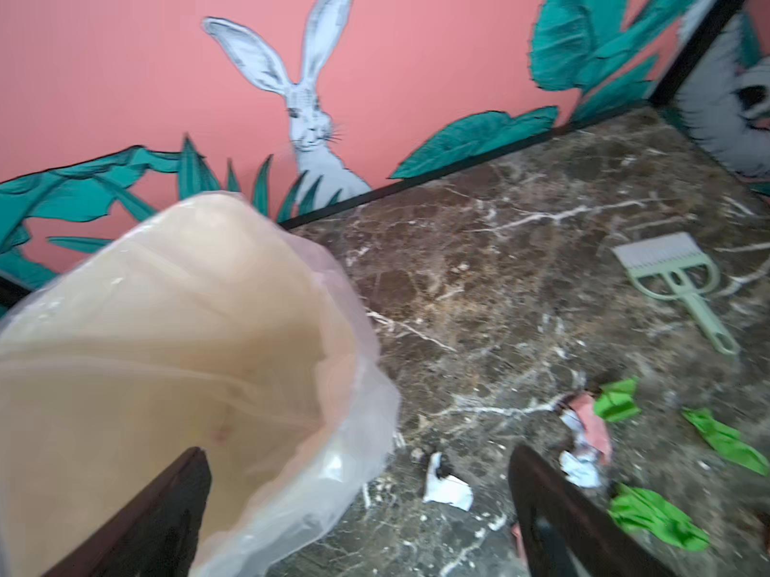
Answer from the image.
To place the white scrap at pixel (446, 489) at the green scrap at pixel (639, 509), the robot would have to move it horizontally to the right in the image.
best vertical move in the frame to get closer to the green scrap at pixel (639, 509): down
